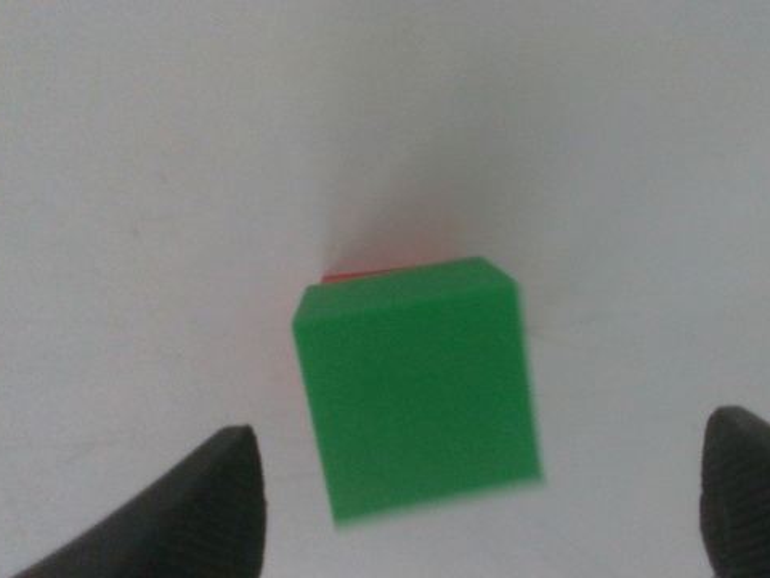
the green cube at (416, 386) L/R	left
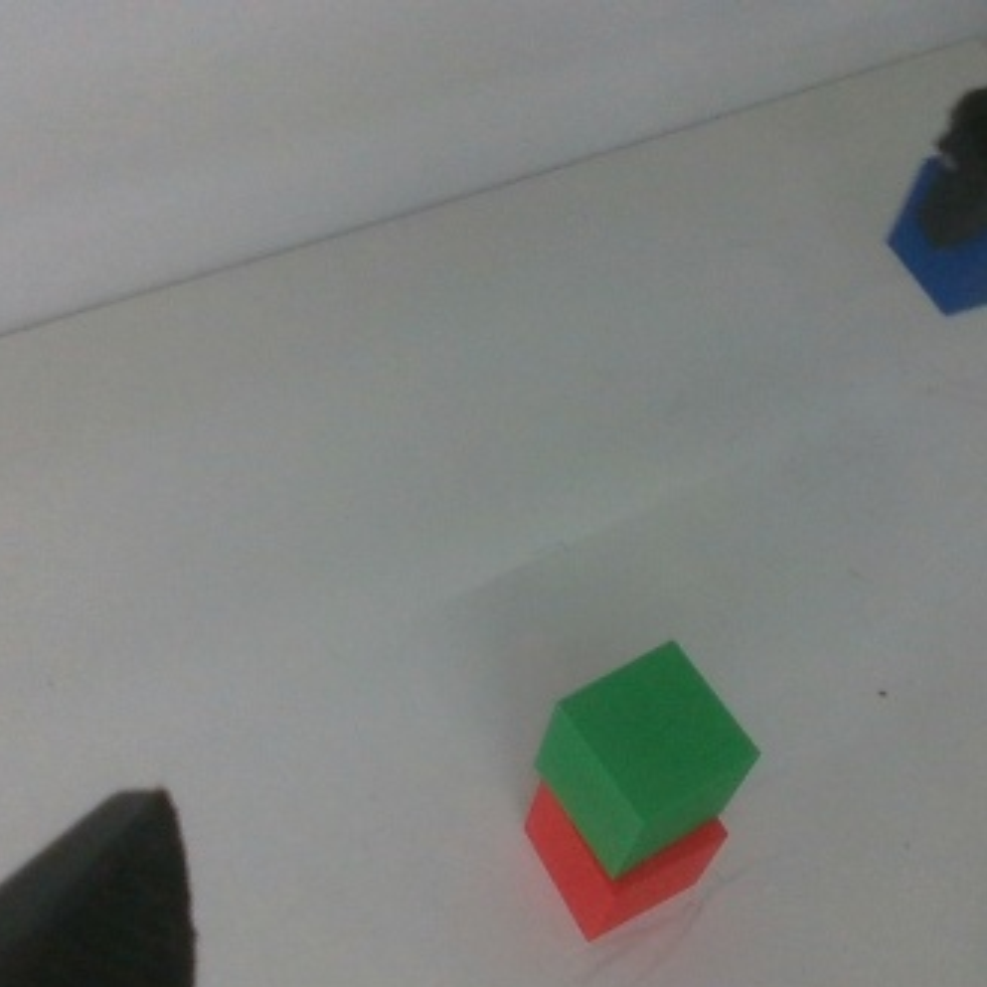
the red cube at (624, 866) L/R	right
